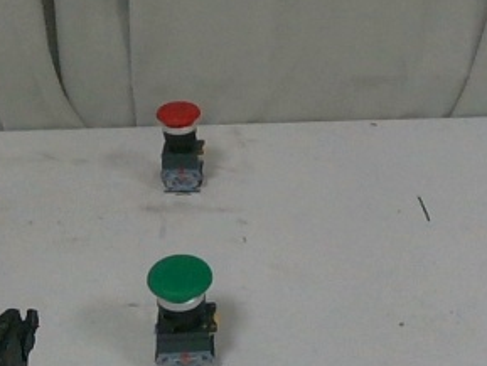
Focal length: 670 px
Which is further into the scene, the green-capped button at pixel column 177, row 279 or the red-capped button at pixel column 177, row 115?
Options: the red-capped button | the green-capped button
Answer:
the red-capped button
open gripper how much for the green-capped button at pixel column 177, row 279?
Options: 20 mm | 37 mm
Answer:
37 mm
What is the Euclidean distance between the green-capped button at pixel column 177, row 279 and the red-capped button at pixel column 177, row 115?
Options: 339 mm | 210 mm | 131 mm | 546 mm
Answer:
210 mm
